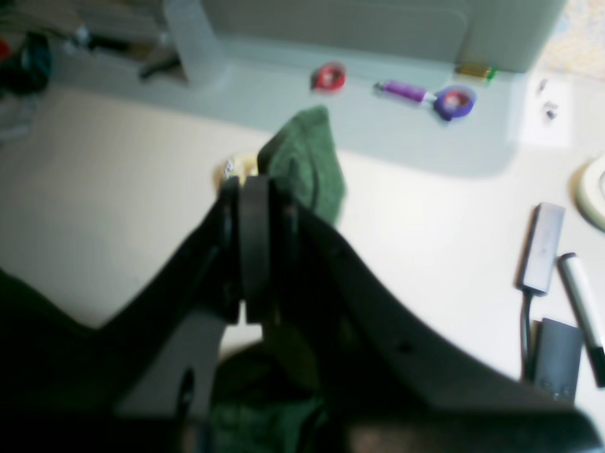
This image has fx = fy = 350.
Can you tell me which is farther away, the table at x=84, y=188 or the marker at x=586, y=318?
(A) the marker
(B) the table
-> (B)
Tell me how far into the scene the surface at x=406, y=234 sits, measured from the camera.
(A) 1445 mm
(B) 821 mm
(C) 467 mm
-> (C)
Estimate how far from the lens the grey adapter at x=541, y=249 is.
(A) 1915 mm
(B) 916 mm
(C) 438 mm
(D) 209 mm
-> (C)
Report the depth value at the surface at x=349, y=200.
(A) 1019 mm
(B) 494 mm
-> (B)
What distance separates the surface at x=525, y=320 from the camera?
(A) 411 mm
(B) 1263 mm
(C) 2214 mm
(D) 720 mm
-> (A)
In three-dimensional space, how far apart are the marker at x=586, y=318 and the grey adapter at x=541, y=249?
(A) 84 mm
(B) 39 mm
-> (A)
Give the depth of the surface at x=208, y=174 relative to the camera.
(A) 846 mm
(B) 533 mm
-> (B)
